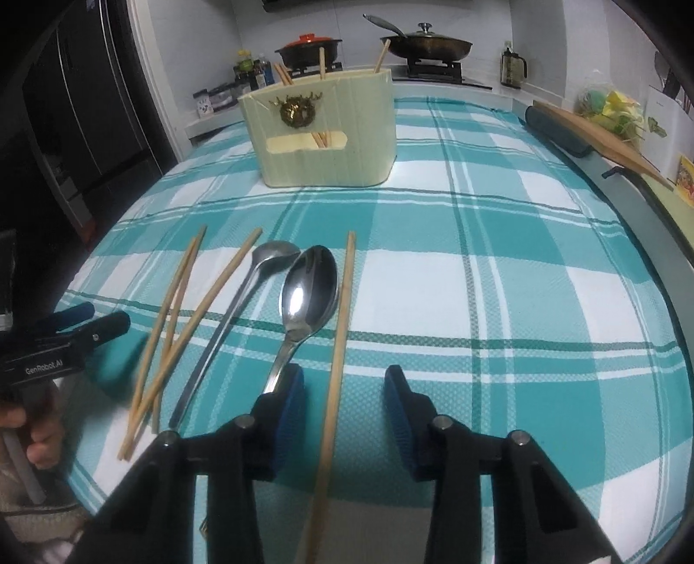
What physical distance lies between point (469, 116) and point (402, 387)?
0.618 m

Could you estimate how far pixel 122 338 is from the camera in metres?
0.189

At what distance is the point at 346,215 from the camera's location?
0.795 ft

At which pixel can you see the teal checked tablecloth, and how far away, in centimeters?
(499, 282), 17.1 centimeters

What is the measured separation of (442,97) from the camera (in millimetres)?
507

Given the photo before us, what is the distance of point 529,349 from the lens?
0.445 ft

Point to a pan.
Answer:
[427,43]

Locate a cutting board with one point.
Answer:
(603,139)

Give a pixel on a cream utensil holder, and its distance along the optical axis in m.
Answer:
(323, 130), 0.226 m

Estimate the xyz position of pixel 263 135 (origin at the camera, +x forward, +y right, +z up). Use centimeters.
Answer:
(24.6, -8.7, 18.3)

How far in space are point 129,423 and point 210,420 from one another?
0.258ft

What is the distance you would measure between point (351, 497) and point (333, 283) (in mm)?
127

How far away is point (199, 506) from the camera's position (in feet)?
0.329

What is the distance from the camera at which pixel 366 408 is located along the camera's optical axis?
0.440 ft

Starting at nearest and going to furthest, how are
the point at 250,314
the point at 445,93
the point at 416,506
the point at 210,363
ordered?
the point at 416,506 < the point at 210,363 < the point at 250,314 < the point at 445,93

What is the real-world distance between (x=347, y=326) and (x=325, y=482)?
9.5 centimetres

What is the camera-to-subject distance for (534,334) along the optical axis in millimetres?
141

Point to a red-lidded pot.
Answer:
(309,45)

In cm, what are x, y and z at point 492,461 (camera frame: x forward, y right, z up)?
(6.4, 4.8, -5.1)

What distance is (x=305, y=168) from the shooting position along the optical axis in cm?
27.0

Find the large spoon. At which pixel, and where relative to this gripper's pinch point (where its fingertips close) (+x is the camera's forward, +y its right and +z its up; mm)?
[309,290], offset (37, -22, 42)

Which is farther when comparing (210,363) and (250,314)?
(250,314)

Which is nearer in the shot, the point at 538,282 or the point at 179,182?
the point at 538,282
